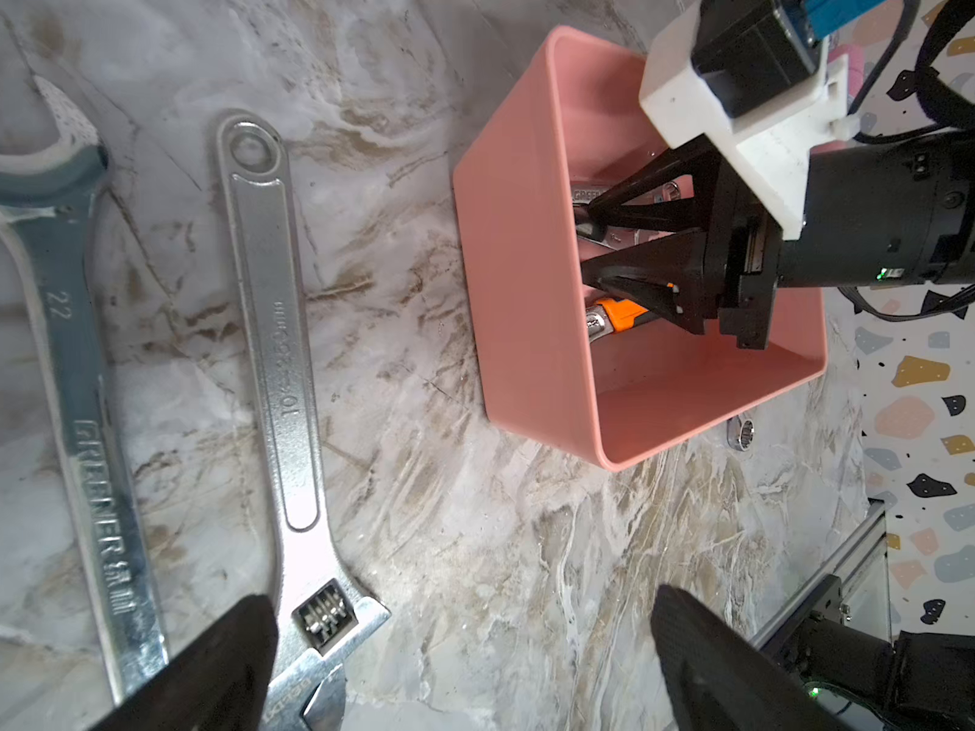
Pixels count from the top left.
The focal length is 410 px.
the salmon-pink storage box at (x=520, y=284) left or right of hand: right
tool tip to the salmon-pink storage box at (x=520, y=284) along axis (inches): 4
